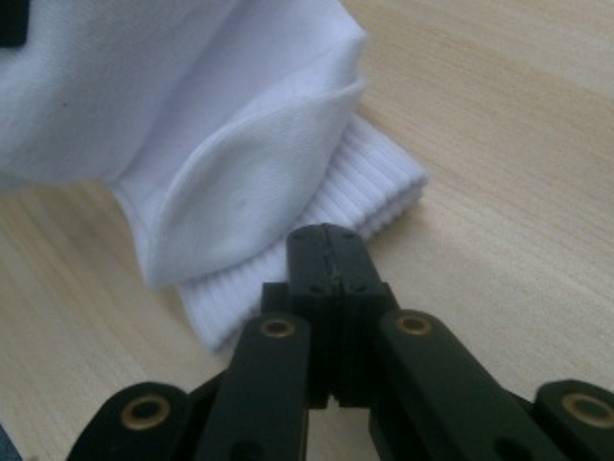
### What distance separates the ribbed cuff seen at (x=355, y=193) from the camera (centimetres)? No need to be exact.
It's 9 centimetres away.

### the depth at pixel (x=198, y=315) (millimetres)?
Roughly 97 millimetres.

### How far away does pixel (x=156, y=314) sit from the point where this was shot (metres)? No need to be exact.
Maybe 0.13 metres.

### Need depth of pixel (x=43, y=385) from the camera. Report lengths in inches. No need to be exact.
Depth: 5 inches.

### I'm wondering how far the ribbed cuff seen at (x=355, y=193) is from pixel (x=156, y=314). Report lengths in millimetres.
The distance is about 80 millimetres.

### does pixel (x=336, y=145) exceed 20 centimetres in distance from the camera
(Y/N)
N

